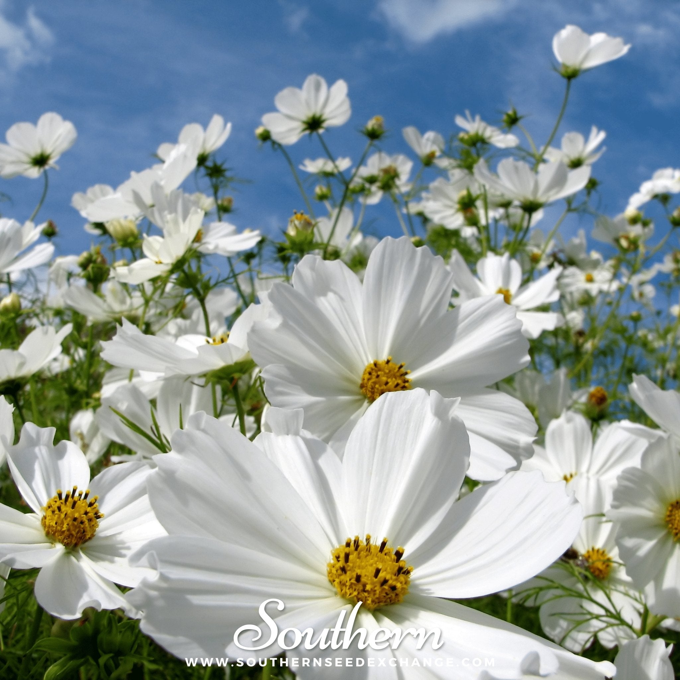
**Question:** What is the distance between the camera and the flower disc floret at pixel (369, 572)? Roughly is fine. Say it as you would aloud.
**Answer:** seven inches

